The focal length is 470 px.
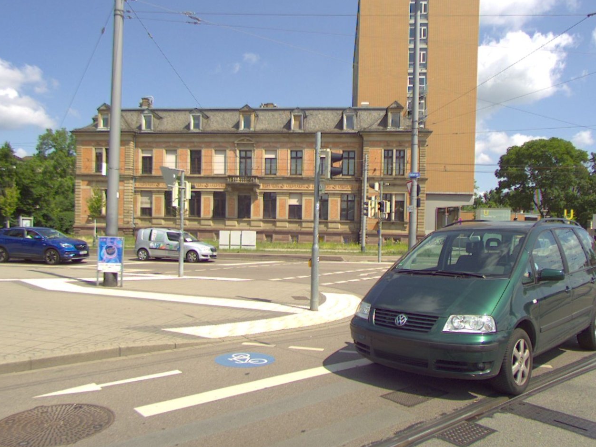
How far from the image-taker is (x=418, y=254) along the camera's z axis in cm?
619

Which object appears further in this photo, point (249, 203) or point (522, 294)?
point (249, 203)

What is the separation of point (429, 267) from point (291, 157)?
140 ft

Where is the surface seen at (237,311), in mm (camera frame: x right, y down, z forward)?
(-1148, 1602, 8848)

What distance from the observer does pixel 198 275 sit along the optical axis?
16896mm

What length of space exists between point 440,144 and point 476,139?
5.27 m

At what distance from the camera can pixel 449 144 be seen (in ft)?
237

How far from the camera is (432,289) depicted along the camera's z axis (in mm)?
4931

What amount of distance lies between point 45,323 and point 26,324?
0.81 feet

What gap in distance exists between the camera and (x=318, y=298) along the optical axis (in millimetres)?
11265

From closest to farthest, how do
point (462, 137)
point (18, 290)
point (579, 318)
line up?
point (579, 318)
point (18, 290)
point (462, 137)

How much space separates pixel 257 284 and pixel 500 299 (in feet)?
32.4

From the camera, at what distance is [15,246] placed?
20711mm

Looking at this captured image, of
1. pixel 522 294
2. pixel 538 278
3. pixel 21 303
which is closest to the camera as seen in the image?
pixel 522 294

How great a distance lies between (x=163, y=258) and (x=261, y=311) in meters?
16.6

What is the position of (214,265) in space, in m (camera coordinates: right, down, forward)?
(-3.73, 1.79, 21.03)

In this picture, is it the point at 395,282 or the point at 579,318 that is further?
the point at 579,318

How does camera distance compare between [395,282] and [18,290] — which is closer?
[395,282]

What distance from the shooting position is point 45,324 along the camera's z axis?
6881 millimetres

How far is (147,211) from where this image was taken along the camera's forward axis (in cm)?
4932

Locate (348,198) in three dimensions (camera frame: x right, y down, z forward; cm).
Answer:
(499, -237, 4702)

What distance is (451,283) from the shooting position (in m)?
4.90

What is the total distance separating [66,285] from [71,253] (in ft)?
32.5
